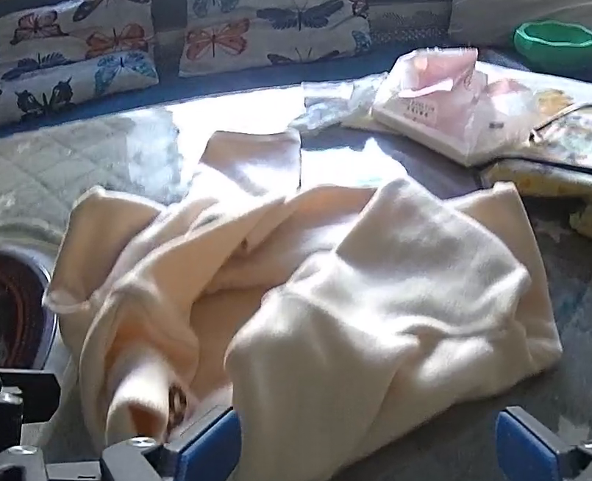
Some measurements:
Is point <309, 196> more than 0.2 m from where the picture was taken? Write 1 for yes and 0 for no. 1
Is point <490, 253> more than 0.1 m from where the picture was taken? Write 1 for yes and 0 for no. 1
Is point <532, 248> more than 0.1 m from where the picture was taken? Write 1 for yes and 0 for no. 1
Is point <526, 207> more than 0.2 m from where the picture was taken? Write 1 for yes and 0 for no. 1
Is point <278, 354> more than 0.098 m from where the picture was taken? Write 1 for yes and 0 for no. 1
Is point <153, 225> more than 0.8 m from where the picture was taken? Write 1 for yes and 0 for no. 0
